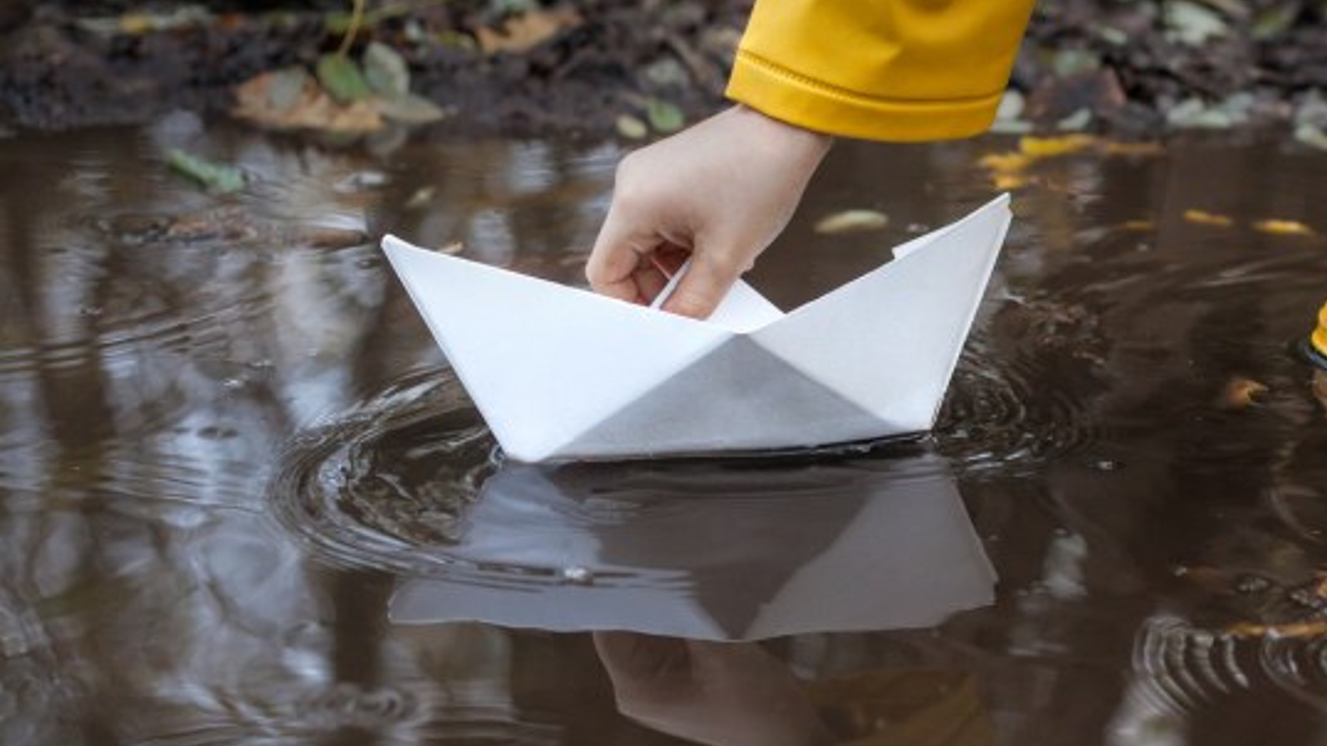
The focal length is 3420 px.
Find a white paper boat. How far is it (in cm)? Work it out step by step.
Location: (715, 359)
Edges: (453, 364), (962, 339)
Span in pixels = √((962 − 453)² + (364 − 339)²) = 510 px
Physical span ≈ 17.0 cm
Depth = focal length × physical span / span in pixels = 3420 × 17.0 / 510 = 114.0 cm
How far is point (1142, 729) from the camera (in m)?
0.994
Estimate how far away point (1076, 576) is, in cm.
109.3
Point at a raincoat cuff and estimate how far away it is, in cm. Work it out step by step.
Location: (853, 107)
Edges: (727, 85), (987, 127)
Span in pixels = √((987 − 727)² + (127 − 85)²) = 263 px
Physical span ≈ 8.3 cm
Depth = focal length × physical span / span in pixels = 3420 × 8.3 / 263 = 107.9 cm
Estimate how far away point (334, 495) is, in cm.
113.4
